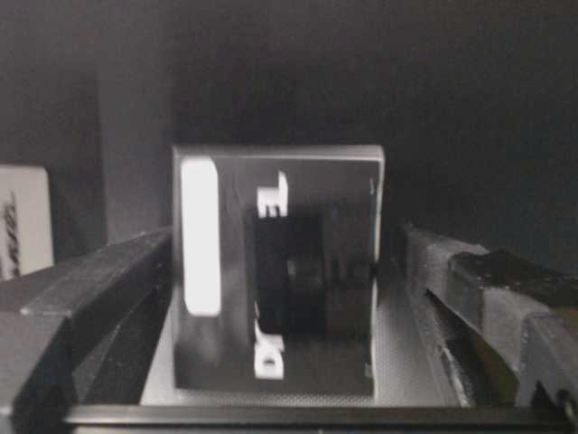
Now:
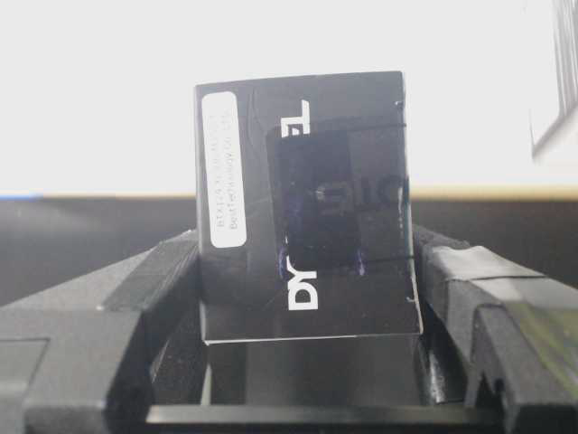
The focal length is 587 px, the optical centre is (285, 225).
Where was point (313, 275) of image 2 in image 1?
moved
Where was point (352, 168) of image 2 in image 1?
moved
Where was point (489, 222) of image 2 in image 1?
out of view
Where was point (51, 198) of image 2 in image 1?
out of view
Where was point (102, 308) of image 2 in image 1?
on the gripper
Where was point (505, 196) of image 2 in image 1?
out of view
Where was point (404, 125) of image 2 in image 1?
moved
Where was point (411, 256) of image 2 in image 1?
moved
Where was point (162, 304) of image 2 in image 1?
on the gripper
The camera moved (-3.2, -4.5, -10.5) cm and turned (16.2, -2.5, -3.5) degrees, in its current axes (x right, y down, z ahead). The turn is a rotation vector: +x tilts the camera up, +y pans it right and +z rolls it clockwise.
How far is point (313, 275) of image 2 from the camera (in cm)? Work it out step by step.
Match in image 1: it moved, so can't triangulate
Estimated depth ~ 12.0 cm
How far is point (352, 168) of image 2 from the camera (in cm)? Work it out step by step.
Match in image 1: it moved, so can't triangulate
Estimated depth ~ 12.1 cm
